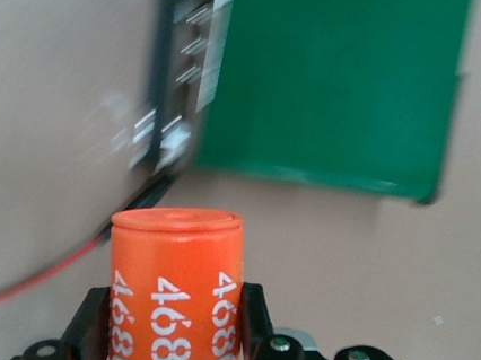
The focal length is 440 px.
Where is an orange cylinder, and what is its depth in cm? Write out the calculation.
Pixel: (175, 256)
Endpoints: (112, 308), (237, 309)
Span in pixels = sqrt((237 - 112)^2 + (309 - 308)^2) = 125 px
Real span: about 4.0 cm
Distance from the camera = focal length * real span / span in pixels = 440 * 4.0 / 125 = 14.1 cm
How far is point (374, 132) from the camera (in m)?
0.24
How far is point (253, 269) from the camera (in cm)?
30.1
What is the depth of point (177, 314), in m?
0.13
